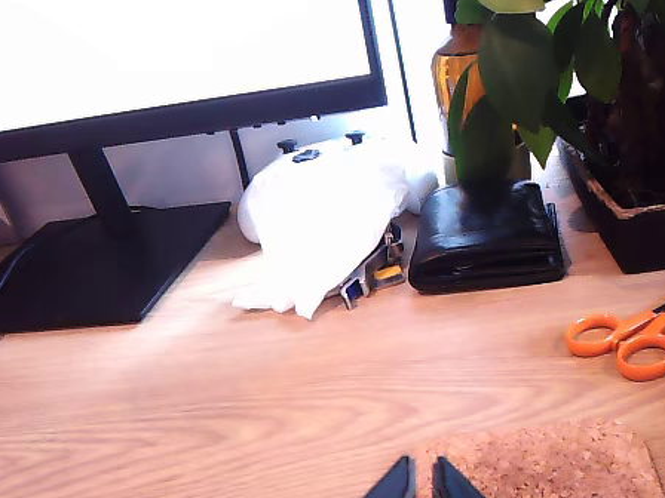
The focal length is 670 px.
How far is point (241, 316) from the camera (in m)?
0.442
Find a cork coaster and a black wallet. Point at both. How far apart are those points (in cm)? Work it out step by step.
Cork coaster: at (575, 483), depth ~ 27.3 cm
Black wallet: at (486, 236), depth ~ 41.3 cm
Difference across the image ~ 12.2 cm
Depth difference = 41.3 - 27.3 = 14.0 cm
Distance = sqrt(difference across the image**2 + depth difference**2) = sqrt(12.2**2 + 14.0**2) = 18.6 cm
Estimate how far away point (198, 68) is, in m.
0.391
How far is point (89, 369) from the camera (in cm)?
42.0
